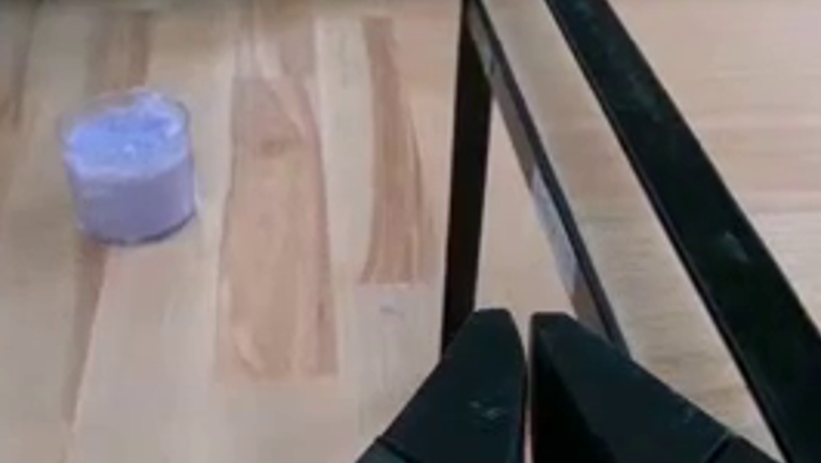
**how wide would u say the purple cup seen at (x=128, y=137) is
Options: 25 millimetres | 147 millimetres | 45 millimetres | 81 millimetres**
45 millimetres

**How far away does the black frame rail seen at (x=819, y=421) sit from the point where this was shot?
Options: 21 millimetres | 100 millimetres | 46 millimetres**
100 millimetres

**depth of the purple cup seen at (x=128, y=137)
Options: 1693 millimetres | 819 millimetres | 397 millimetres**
397 millimetres

